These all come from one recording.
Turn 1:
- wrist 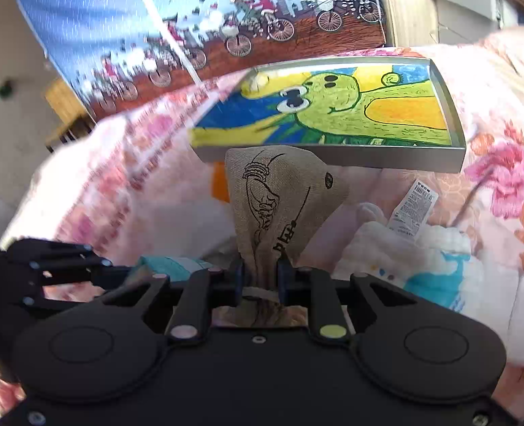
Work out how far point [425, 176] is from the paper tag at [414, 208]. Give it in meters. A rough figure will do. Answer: 0.04
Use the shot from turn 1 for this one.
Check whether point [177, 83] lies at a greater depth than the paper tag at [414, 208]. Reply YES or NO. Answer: YES
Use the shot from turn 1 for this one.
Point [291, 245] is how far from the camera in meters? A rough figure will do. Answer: 0.13
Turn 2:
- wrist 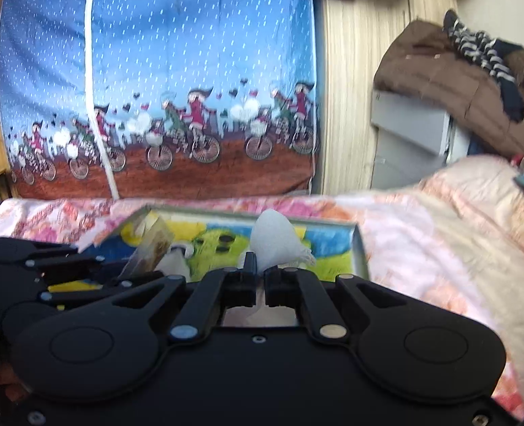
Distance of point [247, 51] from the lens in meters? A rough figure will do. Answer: 0.73
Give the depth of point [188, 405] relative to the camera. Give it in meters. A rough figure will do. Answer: 0.04
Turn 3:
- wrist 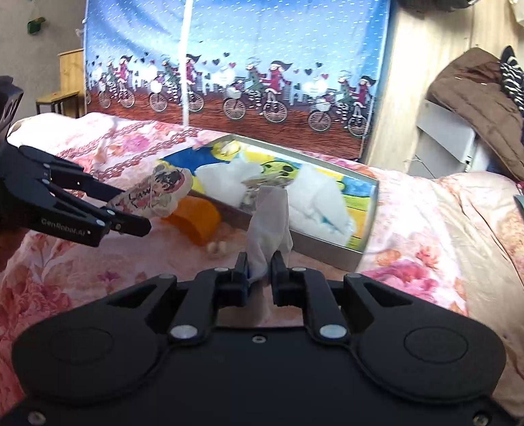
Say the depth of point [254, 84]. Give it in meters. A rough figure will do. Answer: 0.90
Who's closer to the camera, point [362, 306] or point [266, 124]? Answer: point [362, 306]
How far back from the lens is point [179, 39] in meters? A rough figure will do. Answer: 0.79
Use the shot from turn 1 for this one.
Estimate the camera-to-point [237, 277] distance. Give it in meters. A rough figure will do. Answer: 0.10
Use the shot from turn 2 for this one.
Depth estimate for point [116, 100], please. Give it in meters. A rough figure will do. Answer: 0.68
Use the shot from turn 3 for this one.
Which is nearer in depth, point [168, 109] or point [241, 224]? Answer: point [241, 224]
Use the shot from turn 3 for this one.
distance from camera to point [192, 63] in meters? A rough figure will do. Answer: 0.84
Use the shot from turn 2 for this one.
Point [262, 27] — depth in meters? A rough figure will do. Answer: 0.71
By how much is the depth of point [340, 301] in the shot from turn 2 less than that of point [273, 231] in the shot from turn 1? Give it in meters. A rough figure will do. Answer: 0.04
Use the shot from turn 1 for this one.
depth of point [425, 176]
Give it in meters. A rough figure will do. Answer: 0.22
